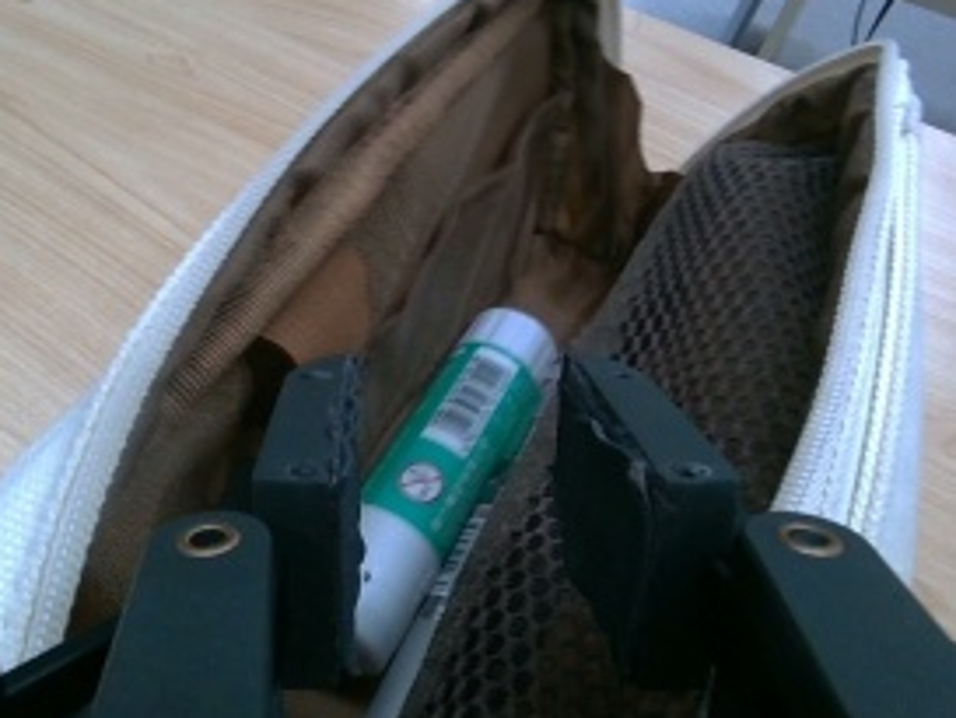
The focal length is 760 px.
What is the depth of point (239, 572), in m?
0.064
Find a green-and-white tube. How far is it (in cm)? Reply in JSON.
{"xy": [467, 425], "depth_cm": 17.1}
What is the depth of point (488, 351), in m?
0.183
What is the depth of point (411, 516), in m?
0.158
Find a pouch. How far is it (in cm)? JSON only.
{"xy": [456, 197], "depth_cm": 16.2}
